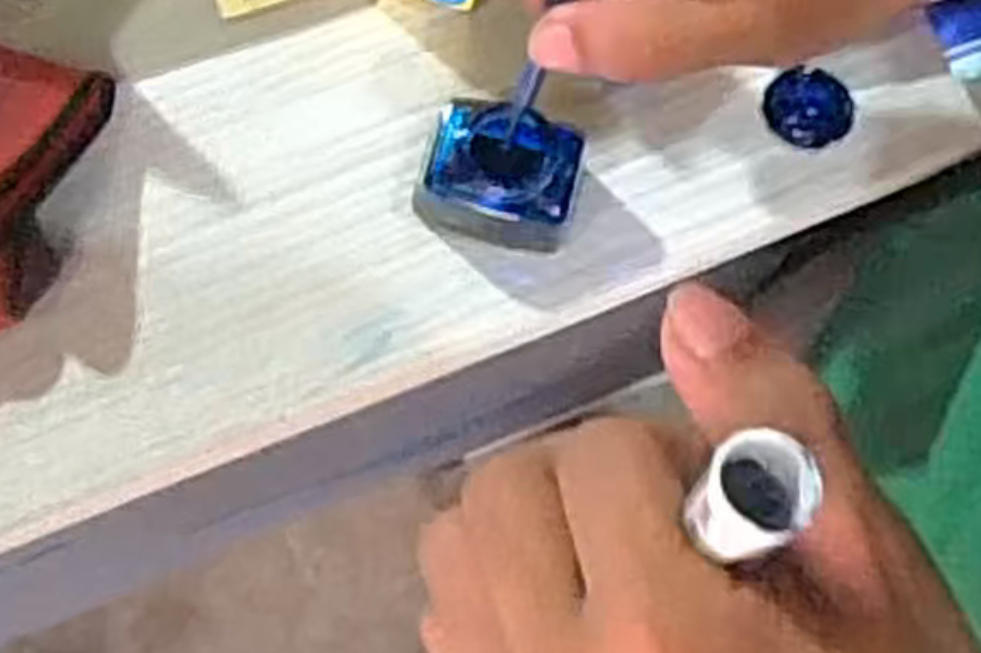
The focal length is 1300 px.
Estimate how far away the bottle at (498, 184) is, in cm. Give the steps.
Edges: (427, 154), (576, 197)
Physical size ≈ 4.8 cm
Apparent size = sqrt((576 - 427)^2 + (197 - 154)^2) = 155 px
Depth = focal length * physical size / apparent size = 1300 * 4.8 / 155 = 40.3 cm
